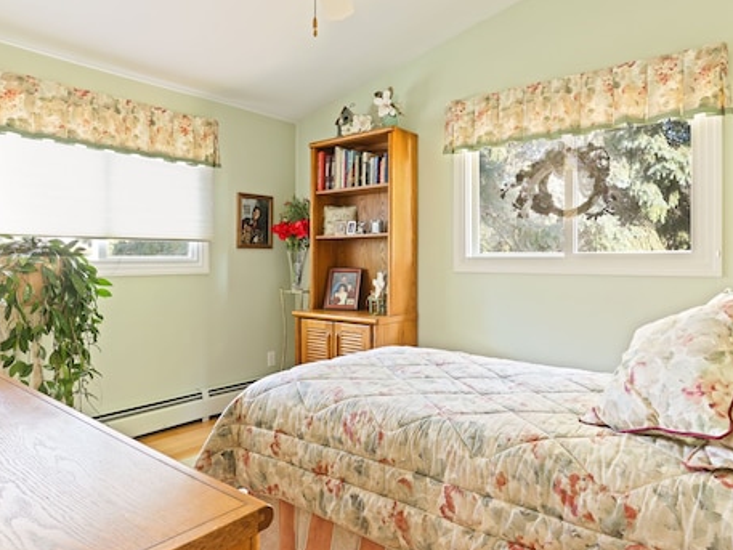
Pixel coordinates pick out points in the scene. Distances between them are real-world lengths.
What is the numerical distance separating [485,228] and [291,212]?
5.44ft

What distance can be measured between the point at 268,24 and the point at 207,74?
0.68 metres

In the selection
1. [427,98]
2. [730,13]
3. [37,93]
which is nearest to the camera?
[730,13]

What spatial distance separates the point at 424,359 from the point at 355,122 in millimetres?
1943

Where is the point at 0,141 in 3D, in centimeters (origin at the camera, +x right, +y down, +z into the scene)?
(-200, -73, 273)

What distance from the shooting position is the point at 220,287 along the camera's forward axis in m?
3.76

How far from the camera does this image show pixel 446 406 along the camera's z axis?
1.69m

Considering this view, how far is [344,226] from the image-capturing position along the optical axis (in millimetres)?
3752

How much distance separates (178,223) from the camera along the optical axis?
3.50 metres

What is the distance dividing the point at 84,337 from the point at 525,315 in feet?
8.63

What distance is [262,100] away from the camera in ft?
12.5

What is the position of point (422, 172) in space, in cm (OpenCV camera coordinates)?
(39, -72, 348)

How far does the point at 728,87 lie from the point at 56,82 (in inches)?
141

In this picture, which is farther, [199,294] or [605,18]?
[199,294]

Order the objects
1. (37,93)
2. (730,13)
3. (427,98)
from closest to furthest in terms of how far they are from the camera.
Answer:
(730,13)
(37,93)
(427,98)

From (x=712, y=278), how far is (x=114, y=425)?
11.5ft

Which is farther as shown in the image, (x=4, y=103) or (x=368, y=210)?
(x=368, y=210)

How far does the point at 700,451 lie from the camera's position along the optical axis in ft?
3.96

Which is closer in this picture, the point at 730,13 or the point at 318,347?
the point at 730,13

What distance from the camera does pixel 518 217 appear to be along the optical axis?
3.13 m

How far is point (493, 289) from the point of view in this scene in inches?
125

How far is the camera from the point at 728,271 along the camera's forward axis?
2381 millimetres

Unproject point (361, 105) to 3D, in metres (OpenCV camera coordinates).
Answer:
(-0.04, -1.31, 3.80)
